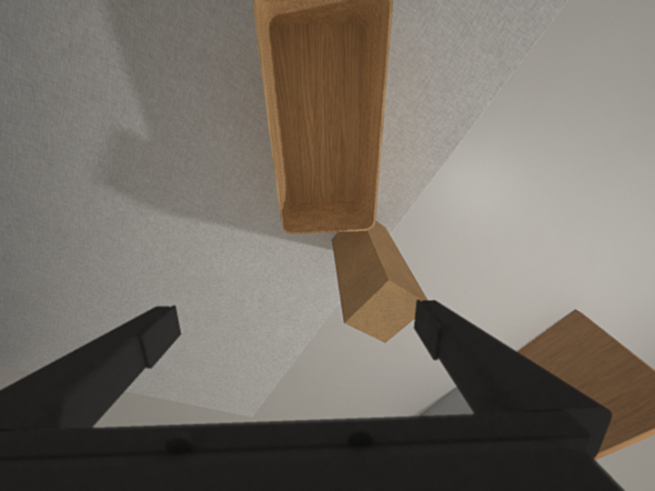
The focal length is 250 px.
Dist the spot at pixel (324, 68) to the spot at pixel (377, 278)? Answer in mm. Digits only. 346
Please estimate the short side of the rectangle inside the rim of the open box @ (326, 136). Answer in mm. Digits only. 144
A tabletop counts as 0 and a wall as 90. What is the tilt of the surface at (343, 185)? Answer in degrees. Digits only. 0
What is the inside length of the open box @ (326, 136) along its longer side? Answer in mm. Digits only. 282
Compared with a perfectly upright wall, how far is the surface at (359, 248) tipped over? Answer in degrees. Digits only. 0
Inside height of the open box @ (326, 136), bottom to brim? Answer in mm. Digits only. 132
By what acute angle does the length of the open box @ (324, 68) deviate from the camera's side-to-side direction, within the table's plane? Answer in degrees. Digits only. 89
